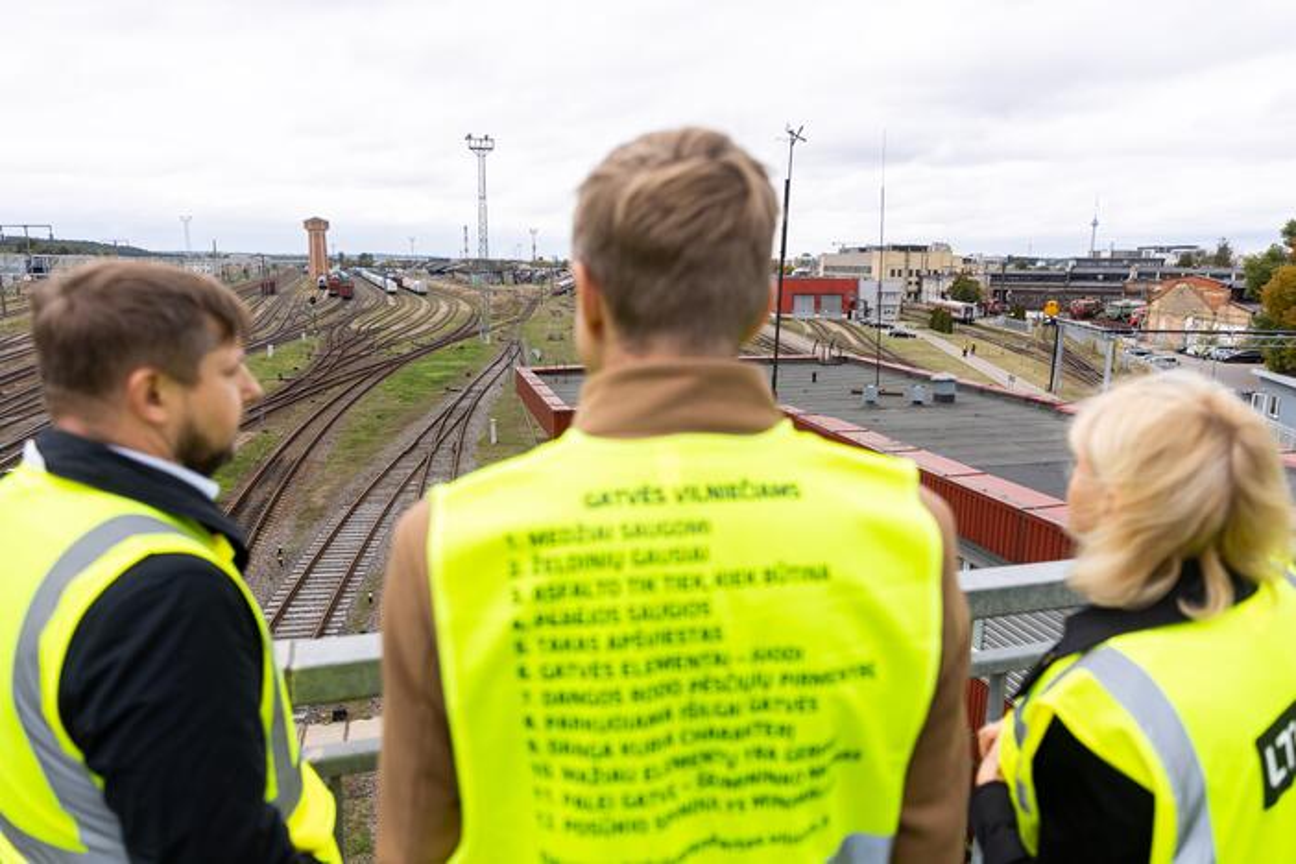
Determine whether the beige jacket at pixel (418, 654) is wider than 0.4 m.
=> yes
How far does the camera sit from the yellow high-visibility vest at pixel (685, 648)? Roughly is fine. Tell me briefly.
=> Looking through the camera, the yellow high-visibility vest at pixel (685, 648) is about 1.03 m away.
